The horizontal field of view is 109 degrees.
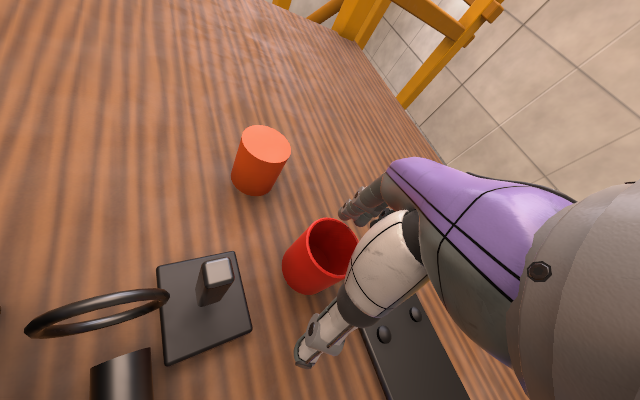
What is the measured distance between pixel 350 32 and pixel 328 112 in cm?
44.9

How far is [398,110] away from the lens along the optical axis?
0.605m

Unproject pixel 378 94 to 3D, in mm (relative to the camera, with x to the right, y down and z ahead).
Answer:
(152, -274, 599)

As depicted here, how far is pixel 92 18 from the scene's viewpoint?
29.0 cm

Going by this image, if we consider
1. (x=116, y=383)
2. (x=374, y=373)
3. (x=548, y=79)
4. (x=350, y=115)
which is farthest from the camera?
(x=548, y=79)

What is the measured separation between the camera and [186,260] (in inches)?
7.44

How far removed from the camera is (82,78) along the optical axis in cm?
24.1

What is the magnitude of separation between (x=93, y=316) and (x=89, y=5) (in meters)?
0.389

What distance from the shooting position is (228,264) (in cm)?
13.2

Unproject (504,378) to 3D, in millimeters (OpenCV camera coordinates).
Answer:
(232, 225, 291)

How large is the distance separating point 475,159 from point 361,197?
1223 mm

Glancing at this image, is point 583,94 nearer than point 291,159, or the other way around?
point 291,159

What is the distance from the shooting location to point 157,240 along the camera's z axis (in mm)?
195

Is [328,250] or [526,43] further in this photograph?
[526,43]

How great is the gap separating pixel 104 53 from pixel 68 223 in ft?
0.727

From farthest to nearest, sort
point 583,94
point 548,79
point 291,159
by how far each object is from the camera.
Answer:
point 548,79
point 583,94
point 291,159

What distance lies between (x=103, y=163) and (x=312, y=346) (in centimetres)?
23.6

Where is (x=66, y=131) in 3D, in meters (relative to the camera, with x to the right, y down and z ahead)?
(-0.227, -0.061, 0.207)

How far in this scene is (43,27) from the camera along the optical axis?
0.825 feet

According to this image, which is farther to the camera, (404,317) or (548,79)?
(548,79)

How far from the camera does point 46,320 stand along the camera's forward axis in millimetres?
94

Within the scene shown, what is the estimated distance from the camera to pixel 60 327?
0.115 m

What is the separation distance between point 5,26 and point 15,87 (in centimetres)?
8.9
